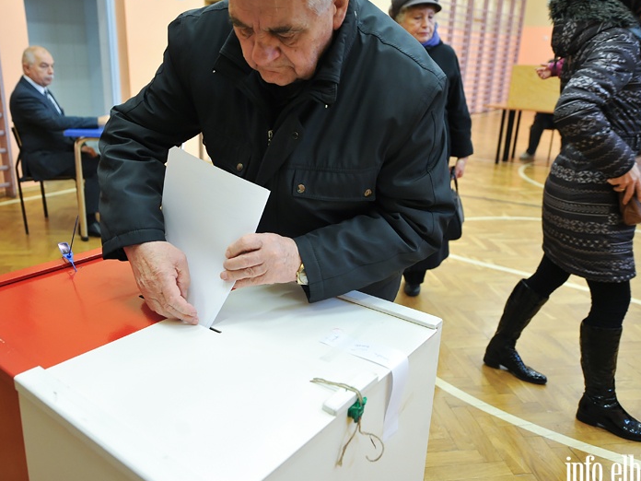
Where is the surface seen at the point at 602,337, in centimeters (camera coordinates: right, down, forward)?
(90, 31, 180)

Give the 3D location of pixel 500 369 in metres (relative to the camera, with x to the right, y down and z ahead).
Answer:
(0.73, 0.52, 2.27)

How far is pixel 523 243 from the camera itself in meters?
3.79

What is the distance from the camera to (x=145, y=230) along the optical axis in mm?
989

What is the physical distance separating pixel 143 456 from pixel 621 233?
1.56 meters

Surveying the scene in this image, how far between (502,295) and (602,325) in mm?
1167

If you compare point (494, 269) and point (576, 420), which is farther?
point (494, 269)

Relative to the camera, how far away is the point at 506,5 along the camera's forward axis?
12.4m

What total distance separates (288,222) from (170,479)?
0.61 metres

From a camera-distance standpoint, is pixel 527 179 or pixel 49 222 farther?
pixel 527 179

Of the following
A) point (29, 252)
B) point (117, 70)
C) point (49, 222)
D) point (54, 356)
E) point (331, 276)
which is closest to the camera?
point (54, 356)

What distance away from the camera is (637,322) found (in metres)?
2.70

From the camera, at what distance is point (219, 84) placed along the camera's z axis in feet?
3.50

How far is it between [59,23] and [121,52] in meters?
0.94

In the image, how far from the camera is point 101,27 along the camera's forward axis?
5.63 m

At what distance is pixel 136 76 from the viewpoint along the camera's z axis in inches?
218

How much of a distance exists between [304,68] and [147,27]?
5.19 meters

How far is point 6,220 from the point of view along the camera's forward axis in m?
3.86

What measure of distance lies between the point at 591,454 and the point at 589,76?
3.84 feet

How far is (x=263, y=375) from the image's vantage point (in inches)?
31.0

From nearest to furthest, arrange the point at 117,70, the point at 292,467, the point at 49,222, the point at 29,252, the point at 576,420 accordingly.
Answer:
the point at 292,467, the point at 576,420, the point at 29,252, the point at 49,222, the point at 117,70

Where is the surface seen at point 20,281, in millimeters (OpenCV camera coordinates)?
(-603, 82, 1079)

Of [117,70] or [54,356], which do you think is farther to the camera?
[117,70]
